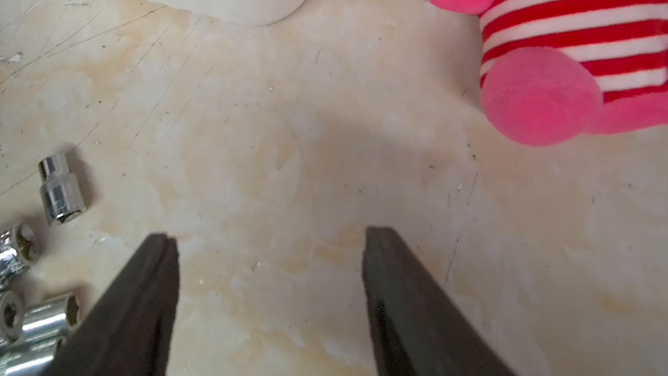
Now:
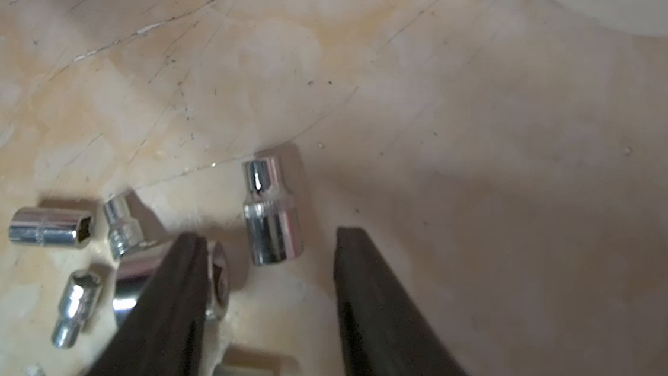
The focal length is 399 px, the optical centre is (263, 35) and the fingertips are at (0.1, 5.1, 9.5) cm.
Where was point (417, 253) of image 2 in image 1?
[162, 186]
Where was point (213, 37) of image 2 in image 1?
[17, 95]
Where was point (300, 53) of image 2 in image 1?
[79, 89]
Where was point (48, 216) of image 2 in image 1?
out of view
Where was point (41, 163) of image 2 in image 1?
out of view
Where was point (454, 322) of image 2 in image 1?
[188, 219]
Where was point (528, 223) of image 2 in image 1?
[223, 146]
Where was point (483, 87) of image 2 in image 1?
[192, 77]
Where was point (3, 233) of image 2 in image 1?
out of view
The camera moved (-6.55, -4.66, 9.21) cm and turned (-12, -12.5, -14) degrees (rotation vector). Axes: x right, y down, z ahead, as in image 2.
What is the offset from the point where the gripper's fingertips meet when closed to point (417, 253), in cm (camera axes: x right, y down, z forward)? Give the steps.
In image 1: (162, 186)
Lens distortion: small
Without the rotation = (162, 186) rotated by (12, 12.5, 14) degrees = (232, 77)
Parallax in x = 232 - 417 = -185 px
Pixels from centre = 232 - 263 = -31 px
Depth = (focal length · move right - pixels from centre · move ahead) / parallax = (399 · (-6.55) - (-31) · 9.21) / (-185) = (-2613.45 - (-285.51)) / (-185) = -2327.94 / (-185) = 12.6 cm
Right of the camera ≈ 4.8 cm
Down from the camera ≈ 6.5 cm
Offset = (right, down, depth) - fingertips = (4.8, 6.5, 12.6) - (0.1, 5.1, 9.5) = (4.7, 1.4, 3.1) cm
Between the fingers? no
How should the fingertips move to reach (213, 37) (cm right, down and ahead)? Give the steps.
In image 1: (17, 95)
Lens distortion: small
Without the rotation = (17, 95) rotated by (12, 12.5, 14) degrees = (126, -36)
Parallax in x = 126 - 213 = -87 px
Pixels from centre = 126 - 263 = -137 px
Depth = (focal length · move right - pixels from centre · move ahead) / parallax = (399 · (-6.55) - (-137) · 9.21) / (-87) = (-2613.45 - (-1261.77)) / (-87) = -1351.68 / (-87) = 15.5 cm
Right of the camera = (x - centre x) · depth / focal length = (213 - 263) · 15.5 / 399 = -1.9 cm
Down from the camera = (y - centre y) · depth / focal length = (37 - 35) · 15.5 / 399 = 0.1 cm
Offset = (right, down, depth) - fingertips = (-1.9, 0.1, 15.5) - (0.1, 5.1, 9.5) = (-2.0, -5.0, 6.0) cm
Between the fingers? no
